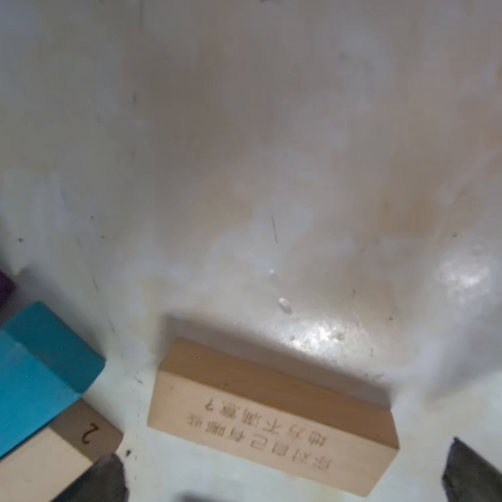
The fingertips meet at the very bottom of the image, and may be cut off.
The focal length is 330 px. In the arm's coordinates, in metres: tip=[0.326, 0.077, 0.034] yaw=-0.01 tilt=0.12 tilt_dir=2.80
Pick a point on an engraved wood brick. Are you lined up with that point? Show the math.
Engraved wood brick: pixel (229, 405)
Going straight down, the gripper lands at: (292, 442)
Error right in the image ≈ -0.018 m
Error up in the image ≈ 0.013 m
Image right, in the arm's axes = (cos(yaw), sin(yaw)) = (cos(-0.01), sin(-0.01)) = (1.000, -0.010)
Image up, in the arm's axes = (-sin(yaw), cos(yaw)) = (0.010, 1.000)
Move = error right × image right + error up × image up = -0.018 × (1.000, -0.010) + 0.013 × (0.010, 1.000) = (-0.018, 0.013) m
New position = tip + move = (0.326, 0.077) + (-0.018, 0.013) = (0.308, 0.090) m
Length of the move = √((-0.018)² + 0.013²) = 0.022 m
Lined up (within 0.02 m)? 0.022 ≥ 0.02, so no
